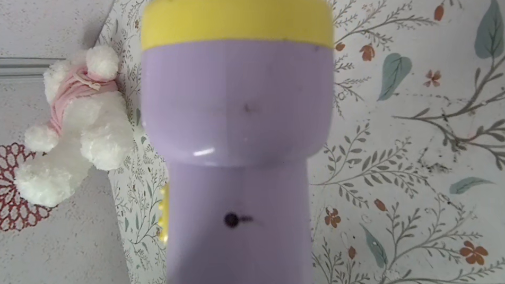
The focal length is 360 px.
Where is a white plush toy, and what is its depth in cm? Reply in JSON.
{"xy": [85, 135], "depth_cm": 50.7}
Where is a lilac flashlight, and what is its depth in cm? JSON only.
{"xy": [237, 44], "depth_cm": 7.3}
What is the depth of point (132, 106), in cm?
62.8
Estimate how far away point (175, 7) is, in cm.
7.7
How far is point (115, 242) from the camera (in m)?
0.798
